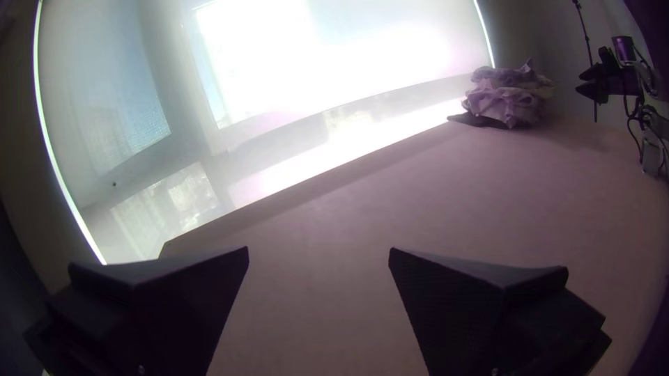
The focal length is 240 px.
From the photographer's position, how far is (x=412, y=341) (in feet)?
0.488

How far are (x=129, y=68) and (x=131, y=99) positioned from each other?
0.312ft

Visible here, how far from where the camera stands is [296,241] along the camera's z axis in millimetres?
318

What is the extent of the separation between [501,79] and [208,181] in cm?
88.2

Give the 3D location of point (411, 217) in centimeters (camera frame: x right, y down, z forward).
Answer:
(12.0, 3.2, 29.0)

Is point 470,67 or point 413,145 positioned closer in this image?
point 413,145

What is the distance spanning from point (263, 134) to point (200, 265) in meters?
0.613

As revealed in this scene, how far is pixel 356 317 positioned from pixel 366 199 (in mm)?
205

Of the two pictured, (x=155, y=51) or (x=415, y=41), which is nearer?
(x=155, y=51)

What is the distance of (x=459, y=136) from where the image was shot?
0.489m

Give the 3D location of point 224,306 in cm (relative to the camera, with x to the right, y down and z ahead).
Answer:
(-3.6, 4.4, 8.1)

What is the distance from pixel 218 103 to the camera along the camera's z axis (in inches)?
22.69

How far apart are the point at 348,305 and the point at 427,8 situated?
3.395ft

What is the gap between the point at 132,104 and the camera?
19.13 inches

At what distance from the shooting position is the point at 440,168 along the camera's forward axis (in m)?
0.381

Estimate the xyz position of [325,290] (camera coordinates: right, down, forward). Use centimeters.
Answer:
(0.7, 9.8, 22.8)

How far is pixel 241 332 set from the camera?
199mm

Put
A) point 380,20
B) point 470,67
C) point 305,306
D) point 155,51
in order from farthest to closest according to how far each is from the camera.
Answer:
point 470,67
point 380,20
point 155,51
point 305,306

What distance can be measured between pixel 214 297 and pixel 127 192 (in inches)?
27.86

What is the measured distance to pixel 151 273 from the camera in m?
0.050

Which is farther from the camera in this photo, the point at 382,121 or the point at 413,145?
the point at 382,121

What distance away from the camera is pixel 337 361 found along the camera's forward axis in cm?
15.3

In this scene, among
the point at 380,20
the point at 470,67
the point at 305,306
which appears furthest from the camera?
the point at 470,67
